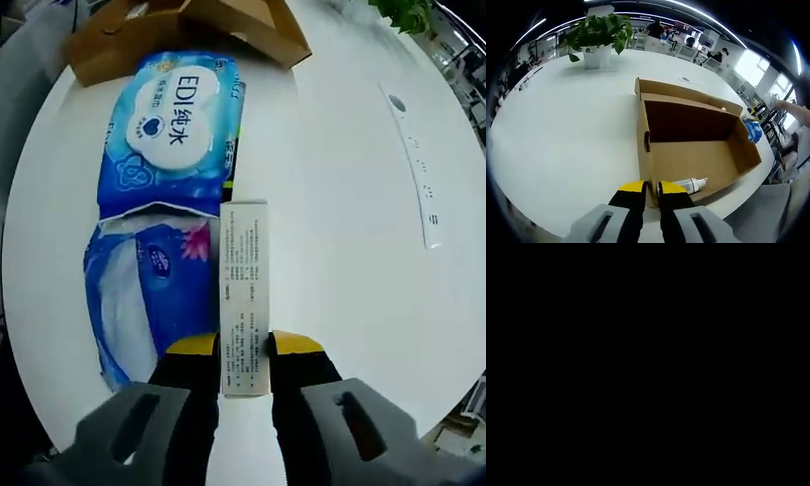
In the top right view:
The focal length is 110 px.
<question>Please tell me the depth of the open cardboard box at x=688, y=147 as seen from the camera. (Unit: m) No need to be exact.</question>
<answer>0.24m</answer>
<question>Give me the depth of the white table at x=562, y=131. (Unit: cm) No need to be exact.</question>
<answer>19cm</answer>
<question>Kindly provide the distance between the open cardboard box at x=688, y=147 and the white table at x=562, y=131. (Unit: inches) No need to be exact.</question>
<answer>12in</answer>
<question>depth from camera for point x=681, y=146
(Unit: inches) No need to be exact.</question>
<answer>9in</answer>
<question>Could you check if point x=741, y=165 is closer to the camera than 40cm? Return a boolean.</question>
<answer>true</answer>
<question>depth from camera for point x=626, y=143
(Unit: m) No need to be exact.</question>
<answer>0.22m</answer>
